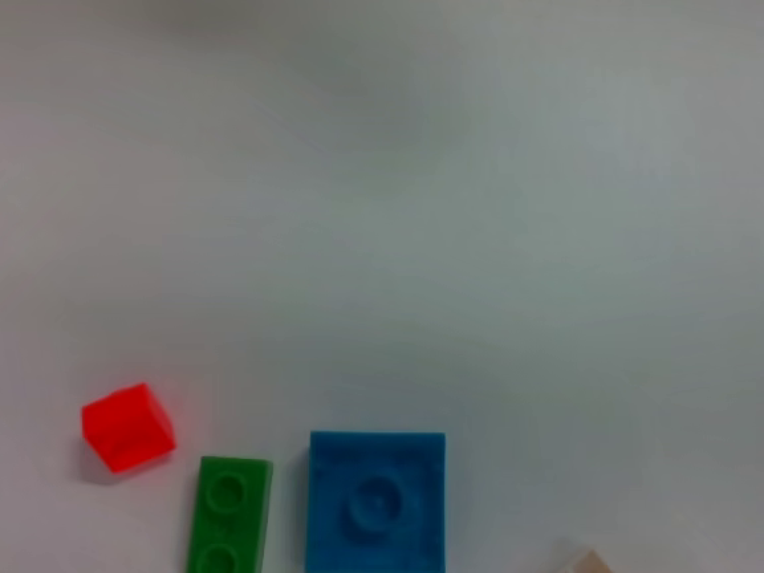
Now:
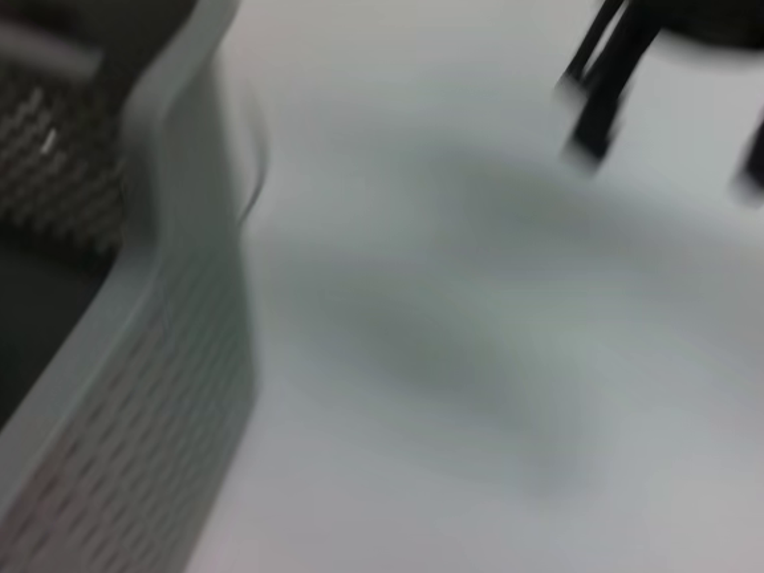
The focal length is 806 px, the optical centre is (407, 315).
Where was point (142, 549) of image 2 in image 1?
out of view
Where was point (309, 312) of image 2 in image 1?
out of view
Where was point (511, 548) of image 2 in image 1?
[274, 275]
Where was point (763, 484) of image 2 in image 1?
[638, 109]
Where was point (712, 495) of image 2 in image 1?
[565, 139]
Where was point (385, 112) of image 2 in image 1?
out of view
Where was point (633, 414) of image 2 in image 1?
[444, 37]
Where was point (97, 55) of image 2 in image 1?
out of view
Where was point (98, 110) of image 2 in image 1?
out of view
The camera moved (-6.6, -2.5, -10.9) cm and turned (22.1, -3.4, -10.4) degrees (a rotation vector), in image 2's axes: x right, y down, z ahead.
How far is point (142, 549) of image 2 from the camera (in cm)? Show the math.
Match in image 1: out of view, so can't triangulate
Estimated depth ≈ 23.3 cm
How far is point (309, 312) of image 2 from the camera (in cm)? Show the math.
Match in image 1: out of view, so can't triangulate
Estimated depth ≈ 36.2 cm
